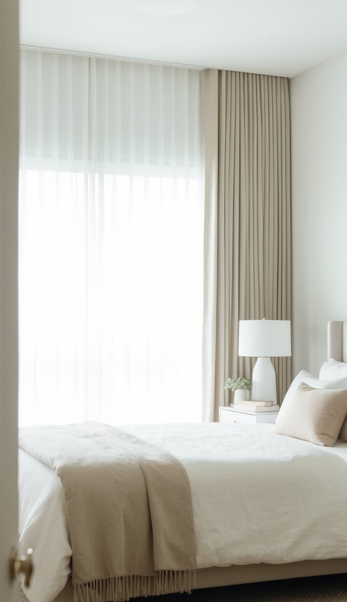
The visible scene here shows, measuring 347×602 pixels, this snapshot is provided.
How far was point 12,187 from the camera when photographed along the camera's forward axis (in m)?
0.93

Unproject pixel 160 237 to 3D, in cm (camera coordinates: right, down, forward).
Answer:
(-10, -48, 551)

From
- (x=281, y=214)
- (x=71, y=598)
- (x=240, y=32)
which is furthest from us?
(x=281, y=214)

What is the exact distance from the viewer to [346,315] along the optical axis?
5.08 metres

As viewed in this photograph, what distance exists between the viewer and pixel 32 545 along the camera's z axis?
9.29 feet

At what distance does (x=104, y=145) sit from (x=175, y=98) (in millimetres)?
705

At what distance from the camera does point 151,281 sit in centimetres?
546

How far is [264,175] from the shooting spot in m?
5.79

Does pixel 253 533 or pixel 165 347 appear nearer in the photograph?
pixel 253 533

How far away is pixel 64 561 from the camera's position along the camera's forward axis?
106 inches

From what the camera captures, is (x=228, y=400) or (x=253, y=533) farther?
(x=228, y=400)

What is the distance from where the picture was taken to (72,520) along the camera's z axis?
2.75 metres

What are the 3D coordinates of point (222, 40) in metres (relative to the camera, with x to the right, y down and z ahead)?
(0.34, -1.78, 4.95)

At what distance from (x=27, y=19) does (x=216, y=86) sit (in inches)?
64.2

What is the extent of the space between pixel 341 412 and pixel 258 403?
1404 mm

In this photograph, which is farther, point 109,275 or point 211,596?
point 109,275

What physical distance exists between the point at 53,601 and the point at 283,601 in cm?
102

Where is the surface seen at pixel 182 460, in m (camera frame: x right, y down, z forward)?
(0.04, 0.68, 3.11)

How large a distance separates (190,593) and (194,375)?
251 cm

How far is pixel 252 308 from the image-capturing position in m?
5.70

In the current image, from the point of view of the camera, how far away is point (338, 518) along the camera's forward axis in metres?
3.11

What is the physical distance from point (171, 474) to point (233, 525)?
1.08 feet

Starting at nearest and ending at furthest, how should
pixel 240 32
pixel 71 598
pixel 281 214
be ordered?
1. pixel 71 598
2. pixel 240 32
3. pixel 281 214
